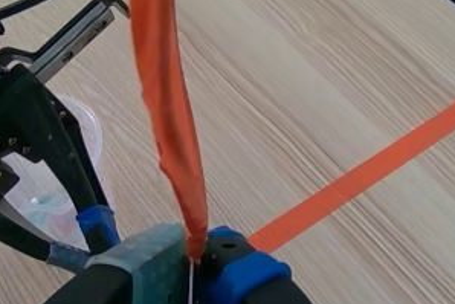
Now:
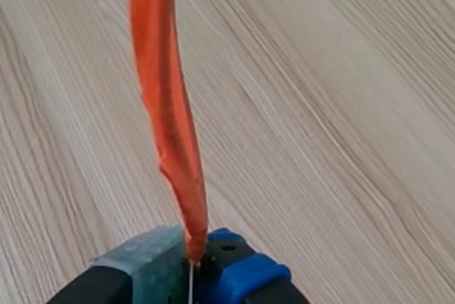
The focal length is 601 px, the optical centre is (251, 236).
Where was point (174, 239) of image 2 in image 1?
on the gripper
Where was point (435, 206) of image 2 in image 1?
[220, 34]
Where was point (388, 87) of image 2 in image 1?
out of view
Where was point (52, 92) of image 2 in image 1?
out of view
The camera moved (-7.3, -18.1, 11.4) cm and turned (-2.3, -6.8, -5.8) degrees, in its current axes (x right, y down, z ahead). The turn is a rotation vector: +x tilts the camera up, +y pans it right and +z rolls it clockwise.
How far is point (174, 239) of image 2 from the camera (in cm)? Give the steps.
Same point in image 1: it moves with the camera, so can't triangulate
Estimated depth ≈ 11.8 cm
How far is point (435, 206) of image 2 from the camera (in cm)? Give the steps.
Same point in image 1: (220, 34)
Lens distortion: small
Corrected for the turn = (220, 34) rotated by (2.3, 6.8, 5.8) degrees = (314, 8)
Disparity in y = 8 - 206 = -198 px
Pixels from centre = 8 - 236 = -228 px
Depth = (focal length * move down - pixels from centre * move ahead) / disparity = (601 * (-18.1) - (-228) * 11.4) / (-198) = (-10878.1 - (-2599.2)) / (-198) = -8278.9 / (-198) = 41.8 cm
